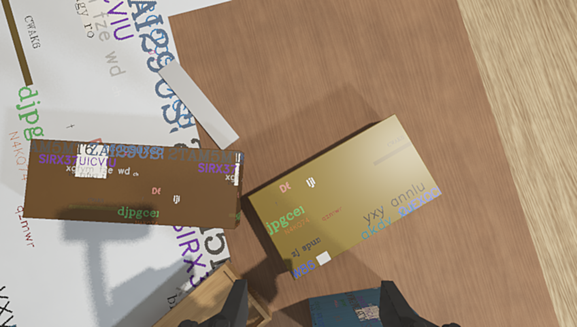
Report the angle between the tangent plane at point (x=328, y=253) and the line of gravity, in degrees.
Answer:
90 deg
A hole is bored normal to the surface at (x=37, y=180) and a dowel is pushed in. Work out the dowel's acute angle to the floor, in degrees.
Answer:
90 deg
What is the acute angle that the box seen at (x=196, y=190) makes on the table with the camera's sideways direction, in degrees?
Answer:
3 deg
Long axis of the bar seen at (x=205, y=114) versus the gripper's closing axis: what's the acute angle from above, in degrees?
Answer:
50 deg
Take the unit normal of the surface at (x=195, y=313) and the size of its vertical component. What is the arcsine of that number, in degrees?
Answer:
90 deg
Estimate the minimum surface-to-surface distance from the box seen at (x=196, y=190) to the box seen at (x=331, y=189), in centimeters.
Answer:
1.0 centimeters
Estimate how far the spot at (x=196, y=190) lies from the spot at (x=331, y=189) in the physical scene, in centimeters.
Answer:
12.5 centimeters
